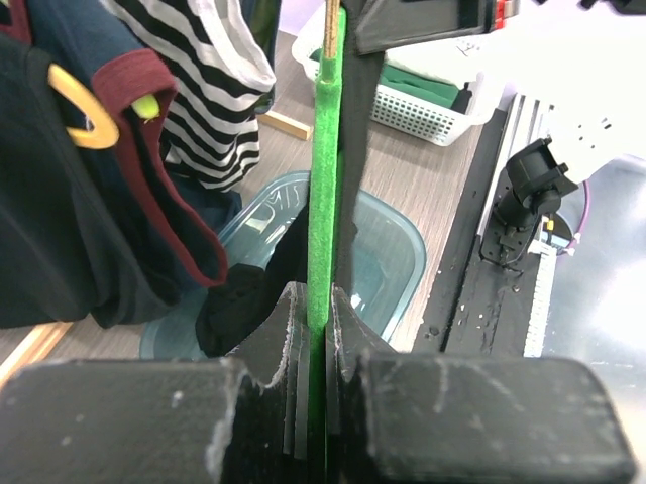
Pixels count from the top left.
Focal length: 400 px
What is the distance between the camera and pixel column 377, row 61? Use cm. About 22.1 cm.
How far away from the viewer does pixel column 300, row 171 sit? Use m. About 0.573 m.
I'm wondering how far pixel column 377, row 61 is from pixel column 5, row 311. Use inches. About 17.7 in.
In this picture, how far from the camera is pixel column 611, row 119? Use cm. About 47.2 cm.
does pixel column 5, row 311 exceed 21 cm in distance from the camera Yes.
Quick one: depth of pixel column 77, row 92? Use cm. About 19.2 cm.
